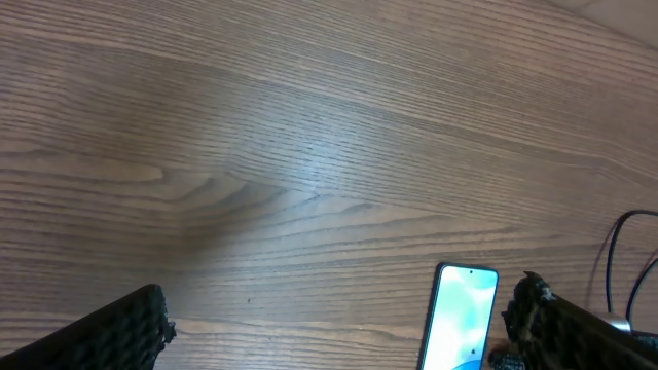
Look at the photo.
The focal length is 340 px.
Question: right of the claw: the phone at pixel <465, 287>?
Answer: yes

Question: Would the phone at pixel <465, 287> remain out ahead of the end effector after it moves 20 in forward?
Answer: no

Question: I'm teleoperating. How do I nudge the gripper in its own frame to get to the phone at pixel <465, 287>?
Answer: right 5.6 in, down 7.0 in, forward 7.8 in

